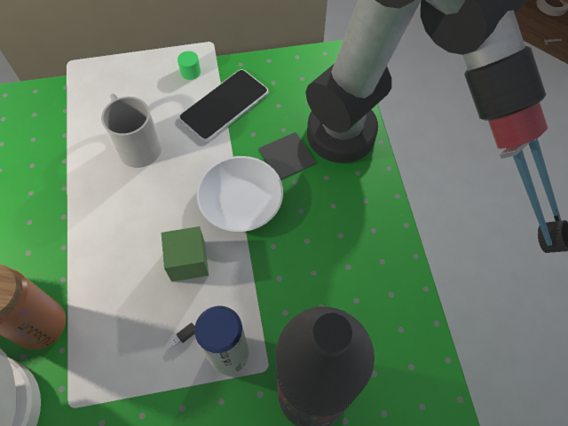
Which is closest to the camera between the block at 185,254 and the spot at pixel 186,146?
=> the block at 185,254
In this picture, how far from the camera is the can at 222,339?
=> around 581 mm
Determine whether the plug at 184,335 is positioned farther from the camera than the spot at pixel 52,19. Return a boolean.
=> false
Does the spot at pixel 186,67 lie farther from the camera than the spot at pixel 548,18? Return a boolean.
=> false
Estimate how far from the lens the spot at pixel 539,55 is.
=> around 1786 mm
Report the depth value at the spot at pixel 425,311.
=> around 734 mm
